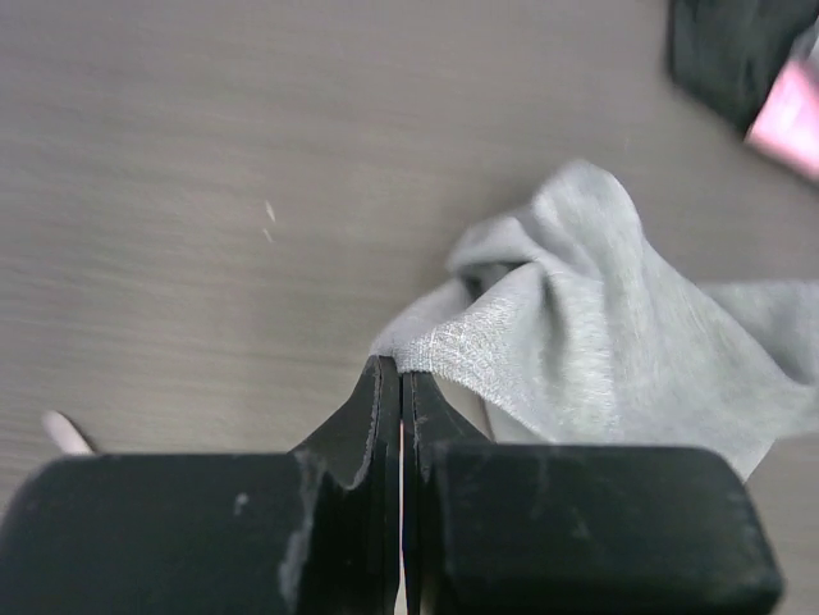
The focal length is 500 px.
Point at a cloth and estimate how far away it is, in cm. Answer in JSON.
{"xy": [584, 342], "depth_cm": 28.3}
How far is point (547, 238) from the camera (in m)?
0.312
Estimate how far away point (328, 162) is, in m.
0.379
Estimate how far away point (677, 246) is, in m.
0.404
